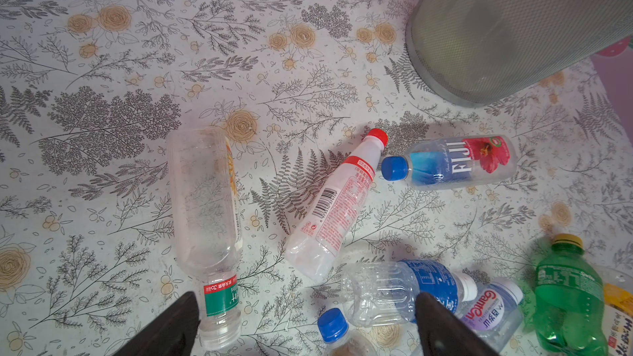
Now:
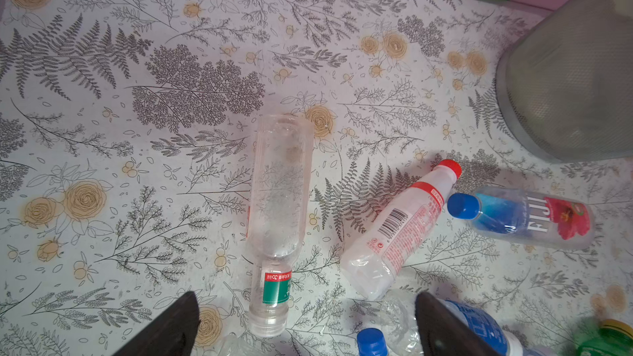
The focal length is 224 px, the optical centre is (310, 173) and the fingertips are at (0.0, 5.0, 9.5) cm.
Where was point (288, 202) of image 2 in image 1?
[225, 211]
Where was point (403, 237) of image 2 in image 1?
[335, 212]
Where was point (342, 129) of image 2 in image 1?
[267, 127]
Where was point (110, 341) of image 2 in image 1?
out of view
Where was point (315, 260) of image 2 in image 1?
[265, 260]
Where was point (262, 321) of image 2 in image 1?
[214, 334]
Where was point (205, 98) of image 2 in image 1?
[119, 132]
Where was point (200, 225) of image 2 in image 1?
[138, 258]
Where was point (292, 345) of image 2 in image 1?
[259, 350]
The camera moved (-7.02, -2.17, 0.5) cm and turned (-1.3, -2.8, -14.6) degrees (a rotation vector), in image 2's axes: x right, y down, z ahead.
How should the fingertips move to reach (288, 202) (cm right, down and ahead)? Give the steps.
In image 1: (225, 211)
Lens distortion: small
With the camera's turn undone = (225, 211) rotated by (1.3, 2.8, 14.6) degrees = (231, 184)
Shift in x = 231 − 288 = -57 px
Pixels from centre = 231 − 310 = -79 px
Depth = (focal length × move right − pixels from centre × move ahead) ÷ shift = (224 × (-7.02) − (-79) × 0.5) ÷ (-57) = (-1572.48 − (-39.5)) ÷ (-57) = -1532.98 ÷ (-57) = 26.9 cm
Right of the camera ≈ -2.6 cm
Down from the camera ≈ 3.2 cm
Offset = (right, down, depth) − fingertips = (-2.6, 3.2, 26.9) − (0.0, 5.0, 9.5) = (-2.6, -1.8, 17.4) cm
If I closed now, would that point be between the fingertips? no
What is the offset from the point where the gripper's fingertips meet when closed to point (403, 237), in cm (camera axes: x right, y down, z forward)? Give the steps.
In image 1: (335, 212)
Lens distortion: small
With the camera's turn undone = (335, 212) rotated by (1.3, 2.8, 14.6) degrees = (336, 213)
Shift in x = 336 − 403 = -67 px
Pixels from centre = 336 − 310 = 26 px
Depth = (focal length × move right − pixels from centre × move ahead) ÷ shift = (224 × (-7.02) − 26 × 0.5) ÷ (-67) = (-1572.48 − 13) ÷ (-67) = -1585.48 ÷ (-67) = 23.7 cm
Right of the camera ≈ 9.8 cm
Down from the camera ≈ 6.2 cm
Offset = (right, down, depth) − fingertips = (9.8, 6.2, 23.7) − (0.0, 5.0, 9.5) = (9.8, 1.2, 14.2) cm
If I closed now, would that point be between the fingertips? no
